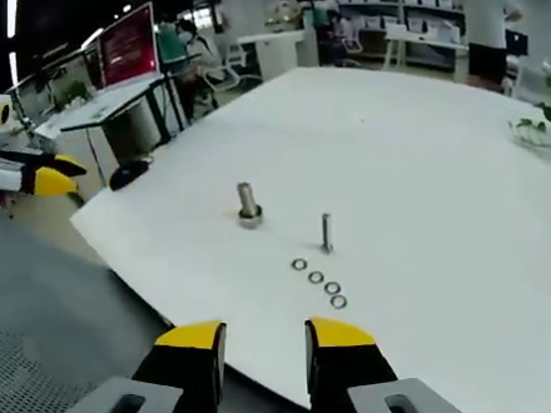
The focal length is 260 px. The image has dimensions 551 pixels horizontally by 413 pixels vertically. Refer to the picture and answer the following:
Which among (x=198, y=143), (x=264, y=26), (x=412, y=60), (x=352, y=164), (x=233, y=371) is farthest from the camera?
(x=264, y=26)

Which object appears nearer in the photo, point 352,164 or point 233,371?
point 233,371

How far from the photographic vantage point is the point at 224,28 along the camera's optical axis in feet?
14.578

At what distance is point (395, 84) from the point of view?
0.825 metres

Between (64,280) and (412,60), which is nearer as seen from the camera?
(64,280)

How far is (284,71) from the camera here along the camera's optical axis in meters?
3.075

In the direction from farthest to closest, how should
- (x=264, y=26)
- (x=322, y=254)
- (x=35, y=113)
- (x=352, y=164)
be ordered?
(x=264, y=26) > (x=35, y=113) > (x=352, y=164) > (x=322, y=254)

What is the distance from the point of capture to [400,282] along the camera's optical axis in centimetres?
27.8

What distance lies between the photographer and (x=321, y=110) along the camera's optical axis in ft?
2.270

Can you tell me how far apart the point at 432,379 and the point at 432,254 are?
16.1 centimetres

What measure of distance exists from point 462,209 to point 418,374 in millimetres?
263

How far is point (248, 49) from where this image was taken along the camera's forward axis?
322.7 cm

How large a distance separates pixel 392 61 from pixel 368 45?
519 millimetres

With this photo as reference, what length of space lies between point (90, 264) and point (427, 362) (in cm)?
50.6

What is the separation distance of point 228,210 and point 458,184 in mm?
403

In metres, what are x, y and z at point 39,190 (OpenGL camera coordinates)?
(-0.239, 0.016, -0.191)

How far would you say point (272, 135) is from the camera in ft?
2.001

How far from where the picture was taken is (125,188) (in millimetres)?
551

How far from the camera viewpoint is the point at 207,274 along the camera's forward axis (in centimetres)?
33.2

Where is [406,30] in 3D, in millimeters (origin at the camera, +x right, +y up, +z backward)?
(1384, 1782, -2035)

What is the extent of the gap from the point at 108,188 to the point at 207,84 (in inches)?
82.48

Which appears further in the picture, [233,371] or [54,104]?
[54,104]

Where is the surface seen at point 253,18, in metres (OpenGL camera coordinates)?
(-0.366, 3.830, -4.395)
